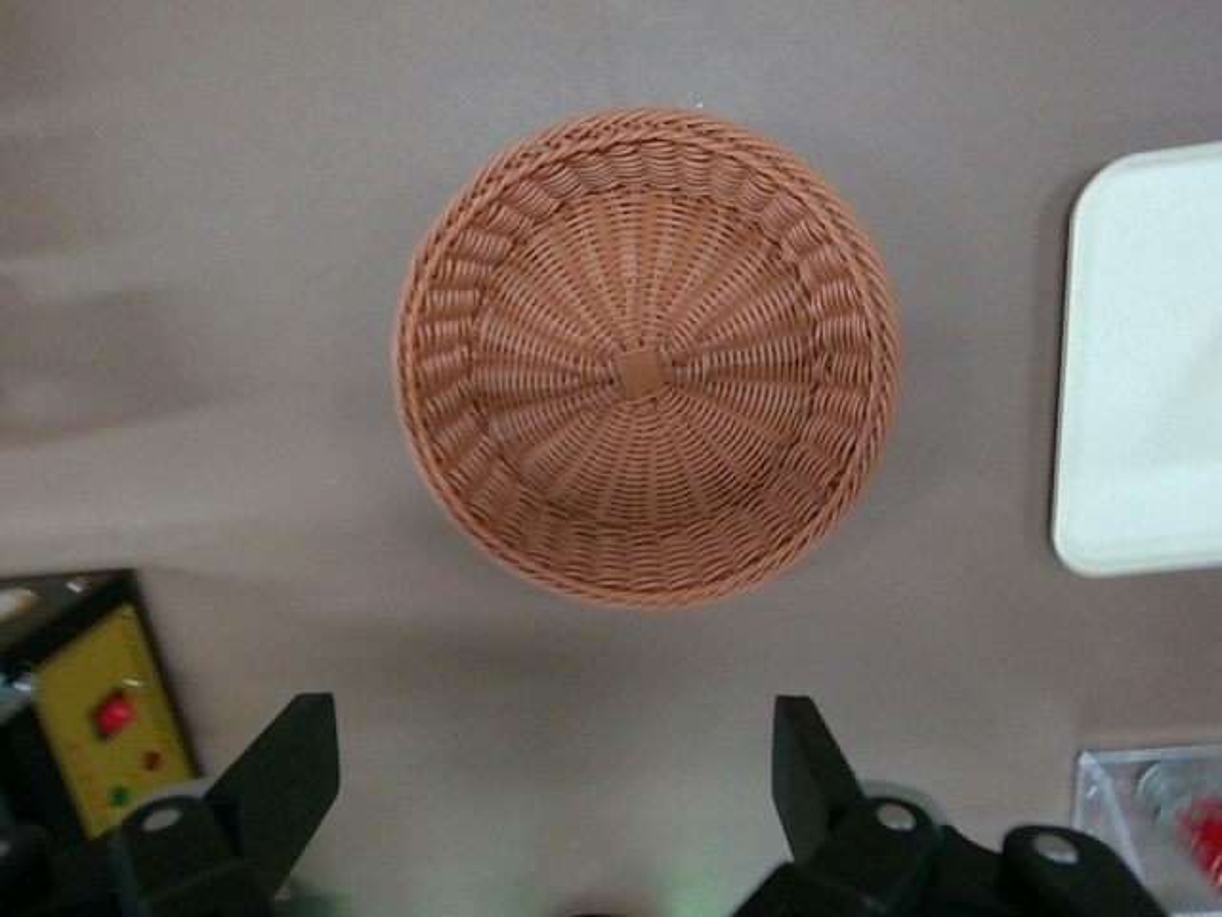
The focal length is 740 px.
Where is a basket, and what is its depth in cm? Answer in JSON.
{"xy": [646, 339], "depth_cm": 46.2}
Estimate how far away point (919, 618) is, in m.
0.529
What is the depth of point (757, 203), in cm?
41.7
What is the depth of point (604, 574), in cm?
48.3
